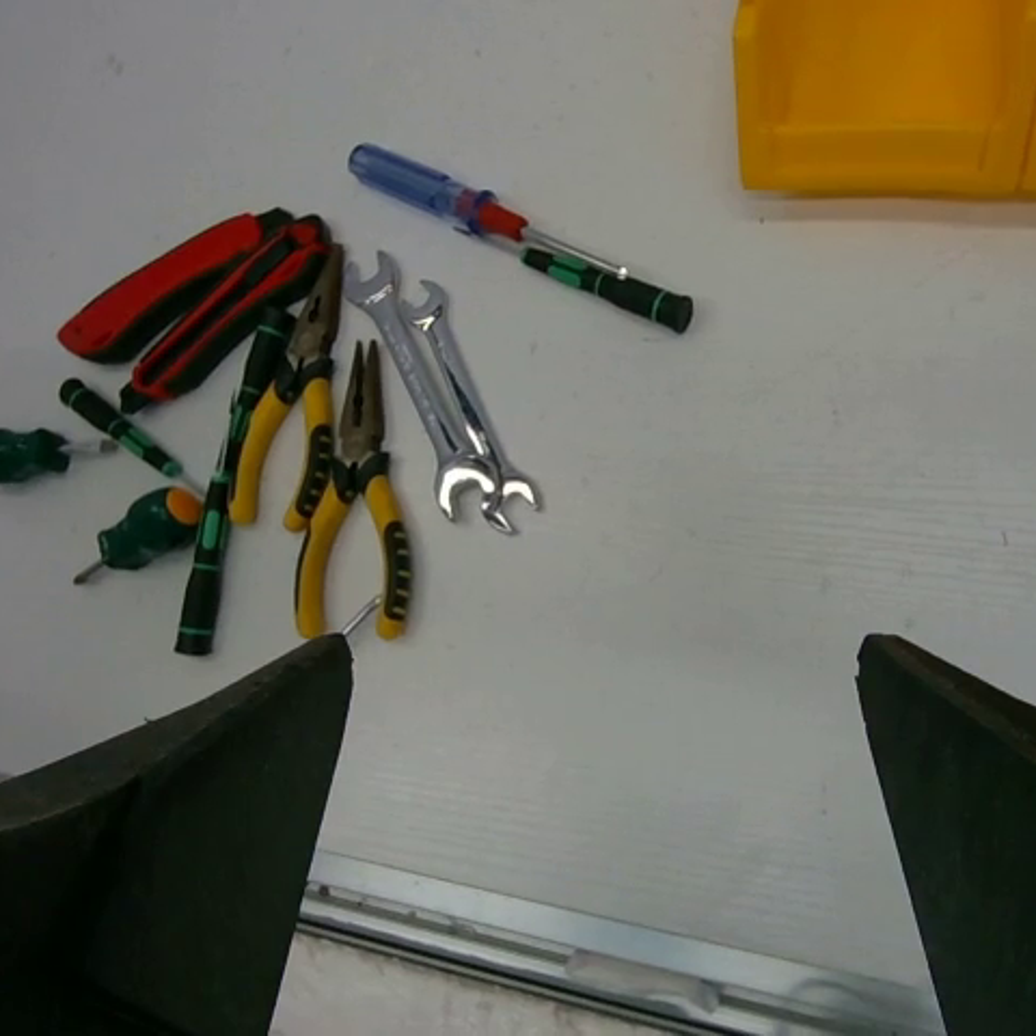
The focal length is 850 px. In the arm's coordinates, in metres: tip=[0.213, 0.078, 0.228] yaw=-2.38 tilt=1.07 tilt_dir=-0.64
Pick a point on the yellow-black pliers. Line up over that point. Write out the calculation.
Yellow-black pliers: pixel (357, 473)
Spot straight below the gripper: (762, 681)
Offset right in the picture ≈ -0.200 m
Offset up in the picture ≈ 0.108 m
Picture right, in the arm's axes = (cos(yaw), sin(yaw)) = (cos(-2.38), sin(-2.38)) = (-0.724, -0.690)
Picture up, in the arm's axes = (-sin(yaw), cos(yaw)) = (0.690, -0.724)
Move = offset right × picture right + offset up × picture up = -0.200 × (-0.724, -0.690) + 0.108 × (0.690, -0.724) = (0.219, 0.060) m
Goal = tip + move = (0.213, 0.078) + (0.219, 0.060) = (0.432, 0.138) m
Length of the move = √(0.219² + 0.060²) = 0.227 m
Lined up already (within 0.02 m)? 0.227 ≥ 0.02, so no
